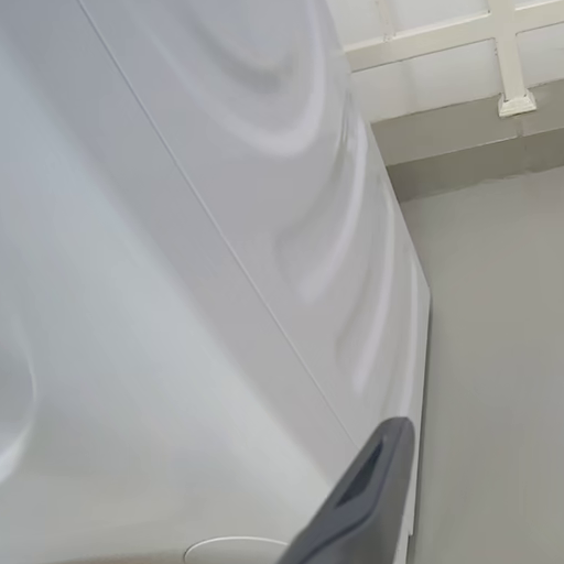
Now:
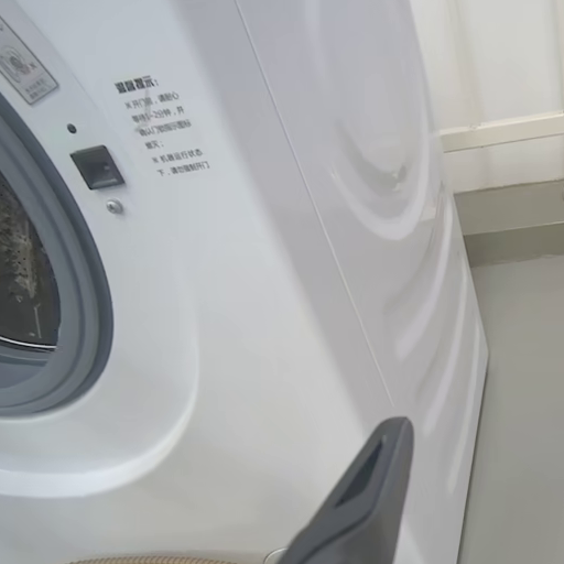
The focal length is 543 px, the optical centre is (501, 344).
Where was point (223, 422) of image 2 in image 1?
[81, 406]
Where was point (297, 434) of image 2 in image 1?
[181, 410]
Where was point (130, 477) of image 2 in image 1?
out of view
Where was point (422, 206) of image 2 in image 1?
[321, 115]
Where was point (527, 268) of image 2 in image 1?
[465, 196]
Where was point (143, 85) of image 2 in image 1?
out of view
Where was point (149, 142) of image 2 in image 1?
out of view
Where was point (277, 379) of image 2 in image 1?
[133, 344]
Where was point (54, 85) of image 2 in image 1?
out of view
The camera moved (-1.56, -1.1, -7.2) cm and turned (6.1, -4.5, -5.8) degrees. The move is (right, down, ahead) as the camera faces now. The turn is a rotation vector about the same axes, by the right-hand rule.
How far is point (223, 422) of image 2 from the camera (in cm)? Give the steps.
Match in image 1: (81, 406)
Lens distortion: too large to triangulate
Estimated depth ≈ 37.3 cm
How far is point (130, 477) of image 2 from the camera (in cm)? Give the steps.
Match in image 1: out of view, so can't triangulate
Estimated depth ≈ 42.5 cm
